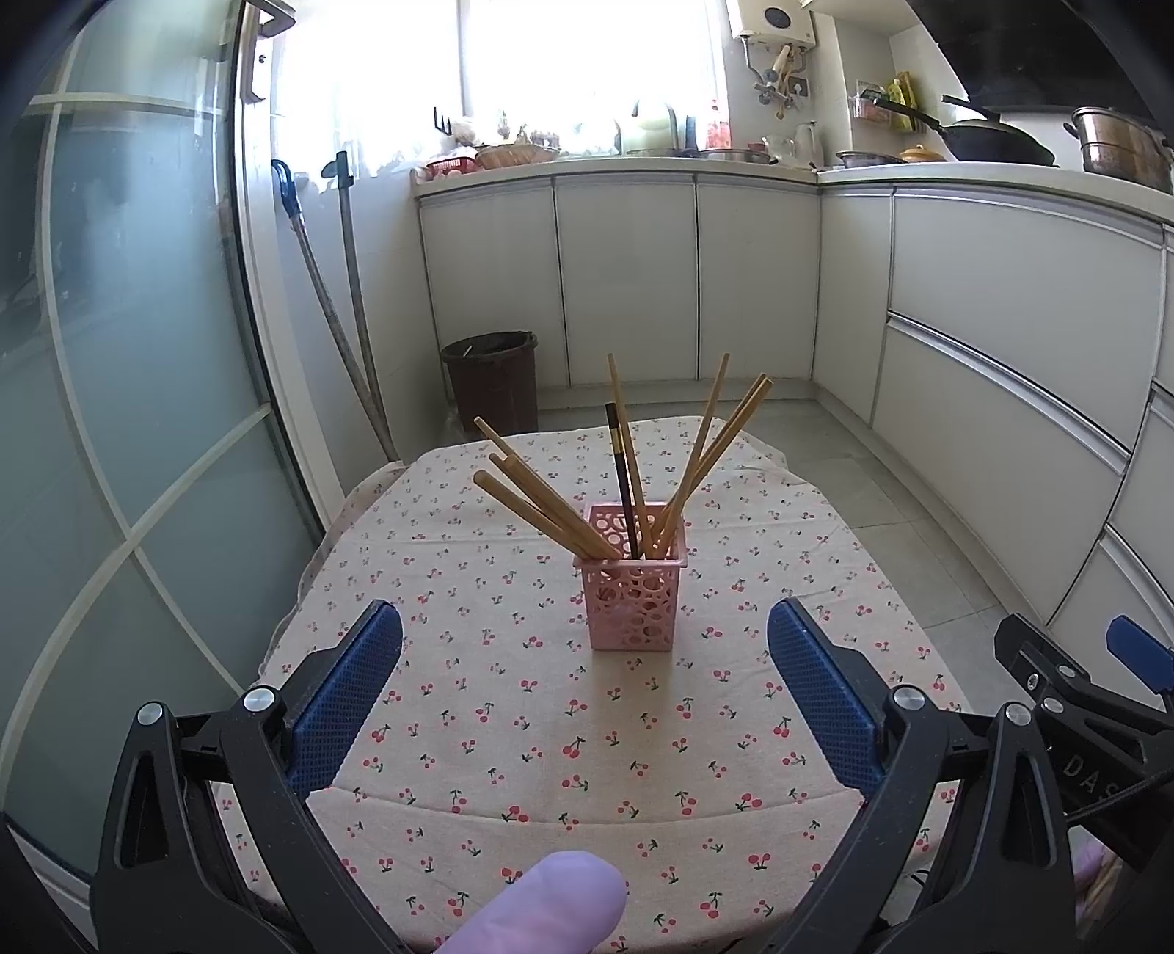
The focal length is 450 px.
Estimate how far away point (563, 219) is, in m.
1.137
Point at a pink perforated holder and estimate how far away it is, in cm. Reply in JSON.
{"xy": [629, 594], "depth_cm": 32.3}
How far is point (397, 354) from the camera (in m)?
1.037
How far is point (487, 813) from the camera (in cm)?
23.8
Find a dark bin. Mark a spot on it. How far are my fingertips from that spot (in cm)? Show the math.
Where the fingertips would meet: at (586, 597), depth: about 13.1 cm
Dark bin: at (491, 369), depth: about 108.2 cm
Ahead = object depth - fingertip depth = 108.2 - 13.1 = 95.1 cm
Right of the fingertips: about -23.8 cm
Down from the fingertips: about -30.7 cm
Total distance = sqrt(ahead^2 + right^2 + down^2) = sqrt(95.1^2 + (-23.8)^2 + (-30.7)^2) = 102.7 cm
